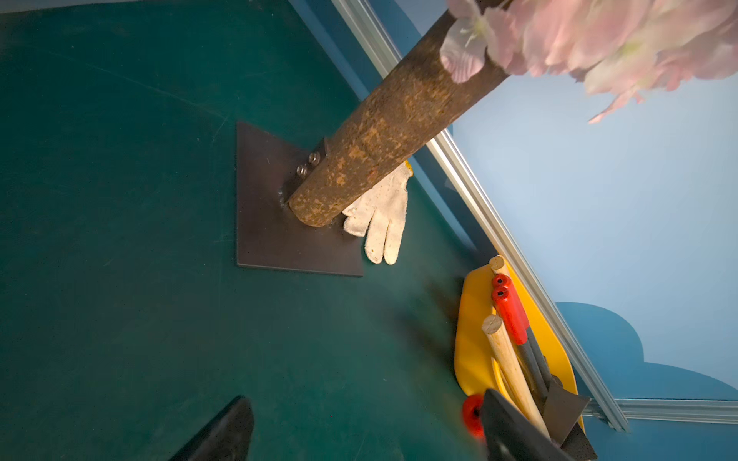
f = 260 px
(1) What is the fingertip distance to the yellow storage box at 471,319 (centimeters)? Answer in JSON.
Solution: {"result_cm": 31.5}
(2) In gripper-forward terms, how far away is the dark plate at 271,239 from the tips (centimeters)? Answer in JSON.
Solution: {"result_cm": 15.2}
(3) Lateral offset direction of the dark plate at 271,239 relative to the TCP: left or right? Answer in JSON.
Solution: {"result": "left"}
